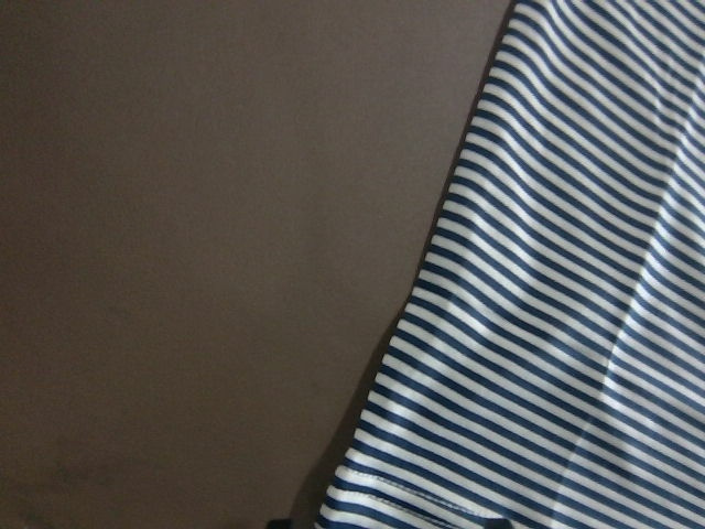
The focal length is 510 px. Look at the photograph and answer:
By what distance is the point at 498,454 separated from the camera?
0.183m

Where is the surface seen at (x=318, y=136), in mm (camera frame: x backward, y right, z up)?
(-164, -11, 42)

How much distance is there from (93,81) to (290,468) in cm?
13.1

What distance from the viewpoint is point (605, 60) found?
7.97 inches

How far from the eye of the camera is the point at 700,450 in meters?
0.210

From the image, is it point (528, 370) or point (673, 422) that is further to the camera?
point (673, 422)

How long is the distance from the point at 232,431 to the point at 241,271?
0.162 ft

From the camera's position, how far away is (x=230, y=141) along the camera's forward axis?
15.7 centimetres

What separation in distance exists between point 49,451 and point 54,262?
0.053 m

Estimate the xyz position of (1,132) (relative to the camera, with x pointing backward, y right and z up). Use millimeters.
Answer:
(-141, -97, 37)

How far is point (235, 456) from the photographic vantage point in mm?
158

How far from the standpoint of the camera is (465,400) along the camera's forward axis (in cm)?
17.9

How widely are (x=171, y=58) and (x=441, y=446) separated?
0.498 feet

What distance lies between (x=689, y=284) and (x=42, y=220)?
9.31 inches

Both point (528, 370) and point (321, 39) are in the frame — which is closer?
point (321, 39)

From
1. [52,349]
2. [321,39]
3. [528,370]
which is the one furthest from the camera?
[528,370]

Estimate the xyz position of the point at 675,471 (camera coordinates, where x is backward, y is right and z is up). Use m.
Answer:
(-0.206, 0.130, -0.082)

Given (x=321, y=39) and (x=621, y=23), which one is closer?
(x=321, y=39)

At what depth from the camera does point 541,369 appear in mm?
187

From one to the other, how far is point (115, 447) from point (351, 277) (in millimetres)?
87

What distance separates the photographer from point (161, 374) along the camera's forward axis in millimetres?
152

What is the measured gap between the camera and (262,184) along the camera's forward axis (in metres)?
0.159

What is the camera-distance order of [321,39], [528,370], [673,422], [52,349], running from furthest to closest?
[673,422], [528,370], [321,39], [52,349]
